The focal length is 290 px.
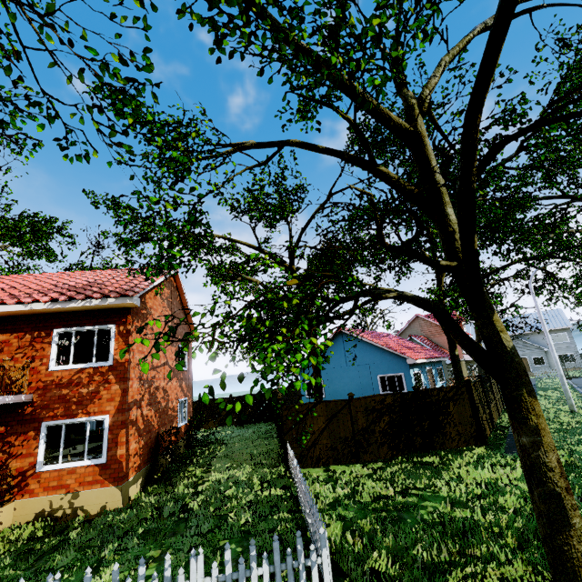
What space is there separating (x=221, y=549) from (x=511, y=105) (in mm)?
13369

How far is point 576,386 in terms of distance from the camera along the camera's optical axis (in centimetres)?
2839

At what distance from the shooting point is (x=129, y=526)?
7.64 metres

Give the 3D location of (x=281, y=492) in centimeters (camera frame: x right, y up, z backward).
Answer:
(-30, -624, -901)

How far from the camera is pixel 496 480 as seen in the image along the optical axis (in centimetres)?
841

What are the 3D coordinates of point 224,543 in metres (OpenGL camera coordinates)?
(-1.53, -5.77, -6.65)

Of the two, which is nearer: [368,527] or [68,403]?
[368,527]

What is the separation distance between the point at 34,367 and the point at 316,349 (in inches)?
418

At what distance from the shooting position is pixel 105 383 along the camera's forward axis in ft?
32.3

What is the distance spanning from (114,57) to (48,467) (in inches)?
440

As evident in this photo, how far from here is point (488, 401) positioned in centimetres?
1553

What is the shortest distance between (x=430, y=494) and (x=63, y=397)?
11662 millimetres

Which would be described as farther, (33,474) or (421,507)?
(33,474)

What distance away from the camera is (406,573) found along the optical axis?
5059mm

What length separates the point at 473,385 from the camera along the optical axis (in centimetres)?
1327

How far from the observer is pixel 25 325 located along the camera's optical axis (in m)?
10.1

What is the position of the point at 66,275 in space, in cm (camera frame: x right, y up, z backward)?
(-1065, 71, -1383)

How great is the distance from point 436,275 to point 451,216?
1285 cm

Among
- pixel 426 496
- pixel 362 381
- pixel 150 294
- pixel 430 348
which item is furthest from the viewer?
pixel 430 348

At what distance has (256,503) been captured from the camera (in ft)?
27.8

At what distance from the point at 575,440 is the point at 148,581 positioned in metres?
15.5

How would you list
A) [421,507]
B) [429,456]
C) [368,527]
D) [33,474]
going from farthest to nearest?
[429,456] > [33,474] > [421,507] > [368,527]

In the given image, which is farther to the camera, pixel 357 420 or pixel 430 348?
pixel 430 348
